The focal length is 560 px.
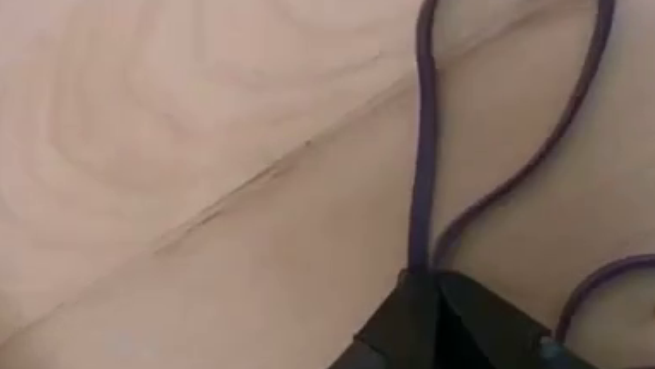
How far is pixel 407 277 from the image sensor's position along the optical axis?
0.10 m

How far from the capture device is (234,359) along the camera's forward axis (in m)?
0.12

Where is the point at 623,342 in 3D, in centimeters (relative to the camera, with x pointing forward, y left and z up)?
(9.5, -5.4, -2.9)

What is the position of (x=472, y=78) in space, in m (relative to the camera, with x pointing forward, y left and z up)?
(0.095, -0.025, 0.018)

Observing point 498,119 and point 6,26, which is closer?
point 498,119

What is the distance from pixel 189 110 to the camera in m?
0.11

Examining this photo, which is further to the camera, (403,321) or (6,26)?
(6,26)

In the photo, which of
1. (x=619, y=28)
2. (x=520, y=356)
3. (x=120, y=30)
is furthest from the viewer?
(x=120, y=30)

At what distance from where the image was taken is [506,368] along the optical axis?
0.06m

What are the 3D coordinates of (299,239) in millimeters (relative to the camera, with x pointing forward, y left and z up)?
(109, 5, -11)

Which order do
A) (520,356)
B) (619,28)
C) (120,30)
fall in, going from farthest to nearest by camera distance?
1. (120,30)
2. (619,28)
3. (520,356)

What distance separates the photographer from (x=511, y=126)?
94 millimetres

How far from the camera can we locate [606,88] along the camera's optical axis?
0.09 metres

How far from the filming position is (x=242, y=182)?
0.11 metres

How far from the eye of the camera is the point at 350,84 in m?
0.10

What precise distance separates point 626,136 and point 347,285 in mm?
57

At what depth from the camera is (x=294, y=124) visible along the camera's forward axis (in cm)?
10.5

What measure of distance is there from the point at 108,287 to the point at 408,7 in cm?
8.5

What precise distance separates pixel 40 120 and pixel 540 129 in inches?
3.90

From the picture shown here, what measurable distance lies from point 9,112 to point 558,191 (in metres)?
0.11

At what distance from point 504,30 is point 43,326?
0.12m

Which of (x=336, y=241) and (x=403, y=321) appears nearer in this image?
(x=403, y=321)

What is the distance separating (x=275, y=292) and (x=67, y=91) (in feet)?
0.19
